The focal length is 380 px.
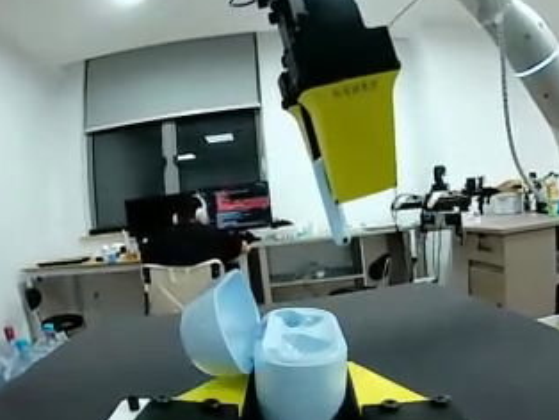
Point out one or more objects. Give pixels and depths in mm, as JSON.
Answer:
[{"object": "case", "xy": [299, 394], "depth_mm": 79}]

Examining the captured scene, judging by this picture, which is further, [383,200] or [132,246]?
[383,200]

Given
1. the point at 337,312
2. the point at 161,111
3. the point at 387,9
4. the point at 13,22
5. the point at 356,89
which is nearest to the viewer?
the point at 356,89

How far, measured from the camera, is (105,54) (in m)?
2.777

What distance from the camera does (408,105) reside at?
2704 mm

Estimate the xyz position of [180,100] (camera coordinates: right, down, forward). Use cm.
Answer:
(-79.9, -88.3, 286.5)

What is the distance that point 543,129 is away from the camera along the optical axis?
260.0cm

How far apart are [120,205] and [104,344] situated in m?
2.622

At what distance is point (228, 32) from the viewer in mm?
2823

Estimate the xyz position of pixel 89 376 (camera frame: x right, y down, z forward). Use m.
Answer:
(-0.236, 0.201, 0.386)

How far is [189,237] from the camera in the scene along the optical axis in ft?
6.273

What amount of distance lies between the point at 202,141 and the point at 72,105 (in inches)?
49.53

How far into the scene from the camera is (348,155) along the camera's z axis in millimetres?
104

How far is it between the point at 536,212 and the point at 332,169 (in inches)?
95.98

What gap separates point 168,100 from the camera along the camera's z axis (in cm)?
286.6

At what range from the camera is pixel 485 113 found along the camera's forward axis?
8.639 feet

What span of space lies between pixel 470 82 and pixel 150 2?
251.4 centimetres

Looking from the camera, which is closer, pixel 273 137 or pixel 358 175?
pixel 358 175
